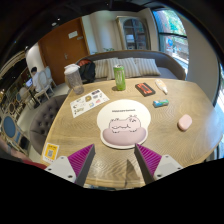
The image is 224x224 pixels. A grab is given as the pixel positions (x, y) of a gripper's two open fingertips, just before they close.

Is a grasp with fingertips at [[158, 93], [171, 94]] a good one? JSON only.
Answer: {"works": false, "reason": "off_balance"}

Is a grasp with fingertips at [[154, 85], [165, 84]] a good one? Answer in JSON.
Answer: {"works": true}

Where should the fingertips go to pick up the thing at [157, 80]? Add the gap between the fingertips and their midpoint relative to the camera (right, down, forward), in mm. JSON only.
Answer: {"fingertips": [[155, 87], [166, 85]], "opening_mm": 89, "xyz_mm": [315, -163, 481]}

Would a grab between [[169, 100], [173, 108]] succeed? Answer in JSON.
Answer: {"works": false, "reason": "misses"}

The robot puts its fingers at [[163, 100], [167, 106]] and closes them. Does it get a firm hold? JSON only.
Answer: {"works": true}

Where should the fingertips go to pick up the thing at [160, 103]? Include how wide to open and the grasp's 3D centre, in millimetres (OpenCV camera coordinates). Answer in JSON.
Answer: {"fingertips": [[162, 99], [168, 107]], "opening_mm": 66, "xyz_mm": [265, -42, 377]}

